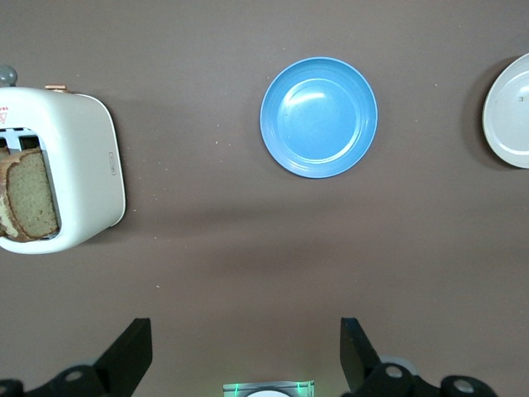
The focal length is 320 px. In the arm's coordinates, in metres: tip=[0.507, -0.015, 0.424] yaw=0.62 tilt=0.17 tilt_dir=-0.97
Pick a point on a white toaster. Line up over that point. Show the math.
White toaster: at (83, 165)
Going straight down, the gripper lands at: (262, 176)
Error right in the picture ≈ -0.249 m
Error up in the picture ≈ 0.044 m
Picture right, in the arm's axes = (cos(yaw), sin(yaw)) = (cos(0.62), sin(0.62)) = (0.814, 0.581)
Picture up, in the arm's axes = (-sin(yaw), cos(yaw)) = (-0.581, 0.814)
Move = error right * picture right + error up * picture up = -0.249 * (0.814, 0.581) + 0.044 * (-0.581, 0.814) = (-0.228, -0.109) m
Goal = tip + move = (0.507, -0.015) + (-0.228, -0.109) = (0.279, -0.124) m
Distance to move = sqrt((-0.228)^2 + (-0.109)^2) = 0.253 m
Already lined up (within 0.02 m)? 0.253 >= 0.02, so no
